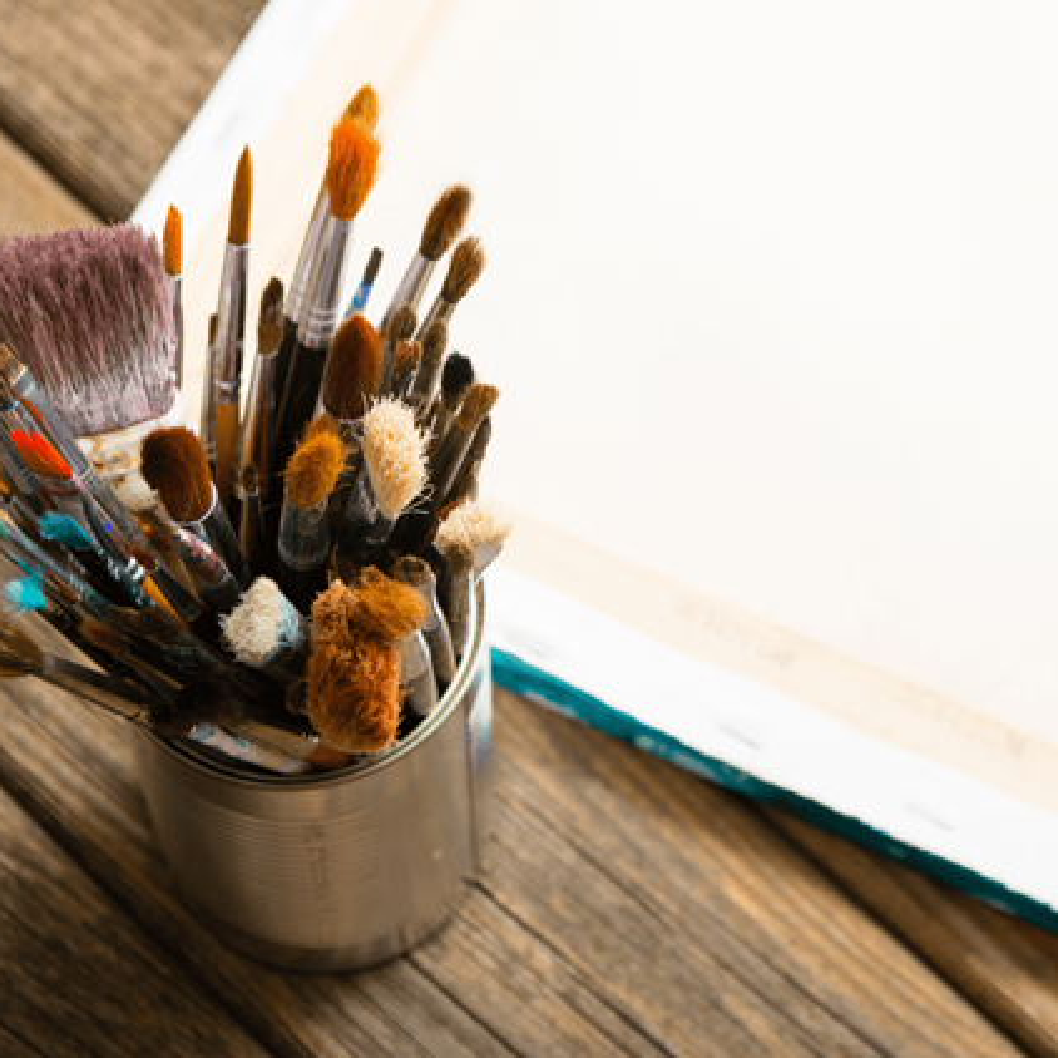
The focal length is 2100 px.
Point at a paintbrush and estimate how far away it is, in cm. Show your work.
Location: (327, 282)
Endpoints: (284, 462), (359, 124)
Size in the image = √((359 − 284)² + (462 − 124)²) = 346 px
Physical size ≈ 7.1 cm
Distance from the camera = focal length × physical size / size in the image = 2100 × 7.1 / 346 = 43.1 cm
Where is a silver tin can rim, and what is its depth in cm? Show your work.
Location: (357, 765)
Endpoints: (221, 780), (472, 678)
Size in the image = √((472 − 221)² + (780 − 678)²) = 271 px
Physical size ≈ 5.8 cm
Distance from the camera = focal length × physical size / size in the image = 2100 × 5.8 / 271 = 44.9 cm
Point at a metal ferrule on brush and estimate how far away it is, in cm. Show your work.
Location: (327, 289)
Endpoints: (312, 347), (342, 221)
Size in the image = √((342 − 312)² + (347 − 221)²) = 130 px
Physical size ≈ 2.7 cm
Distance from the camera = focal length × physical size / size in the image = 2100 × 2.7 / 130 = 43.6 cm
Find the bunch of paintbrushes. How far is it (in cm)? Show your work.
Location: (241, 505)
Endpoints: (96, 229), (382, 750)
Size in the image = √((382 − 96)² + (750 − 229)²) = 594 px
Physical size ≈ 11.9 cm
Distance from the camera = focal length × physical size / size in the image = 2100 × 11.9 / 594 = 42.1 cm
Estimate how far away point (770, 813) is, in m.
0.573
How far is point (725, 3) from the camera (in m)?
0.634
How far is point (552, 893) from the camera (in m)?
0.562
